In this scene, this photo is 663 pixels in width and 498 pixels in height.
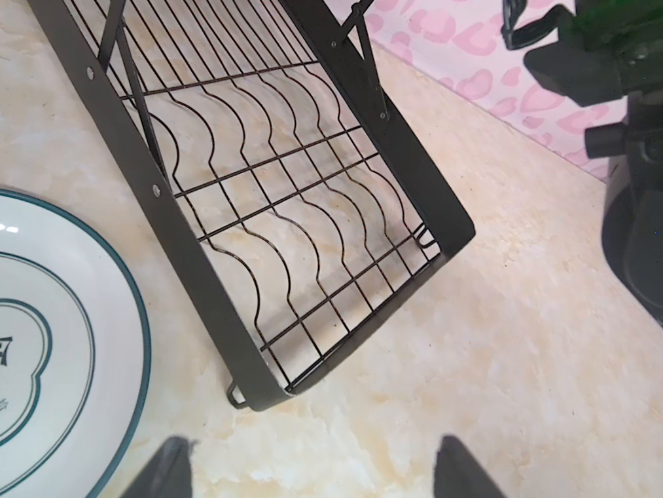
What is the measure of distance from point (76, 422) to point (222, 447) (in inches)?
3.74

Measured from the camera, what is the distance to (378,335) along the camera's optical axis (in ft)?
1.382

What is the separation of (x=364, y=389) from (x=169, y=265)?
19.2 centimetres

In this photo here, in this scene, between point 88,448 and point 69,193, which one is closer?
point 88,448

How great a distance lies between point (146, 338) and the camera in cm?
28.3

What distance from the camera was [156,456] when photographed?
8.7 cm

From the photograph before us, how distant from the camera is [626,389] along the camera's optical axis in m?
0.627

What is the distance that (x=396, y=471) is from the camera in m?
0.378

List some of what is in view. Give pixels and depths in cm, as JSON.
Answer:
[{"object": "dish rack", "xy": [89, 74], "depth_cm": 29.6}]

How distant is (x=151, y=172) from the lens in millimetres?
284

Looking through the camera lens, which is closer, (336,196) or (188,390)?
(188,390)

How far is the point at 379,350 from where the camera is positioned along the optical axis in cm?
41.5

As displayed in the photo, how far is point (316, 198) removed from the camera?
43.7cm

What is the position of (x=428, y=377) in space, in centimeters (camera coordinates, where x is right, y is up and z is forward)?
(9.1, -11.3, 43.7)

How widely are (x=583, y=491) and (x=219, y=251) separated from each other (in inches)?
17.65

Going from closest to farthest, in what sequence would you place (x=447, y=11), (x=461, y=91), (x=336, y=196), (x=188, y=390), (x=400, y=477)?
(x=188, y=390) < (x=400, y=477) < (x=336, y=196) < (x=447, y=11) < (x=461, y=91)

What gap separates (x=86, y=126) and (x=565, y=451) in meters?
0.562

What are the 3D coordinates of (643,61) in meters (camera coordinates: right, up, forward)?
(0.095, 0.054, 0.135)
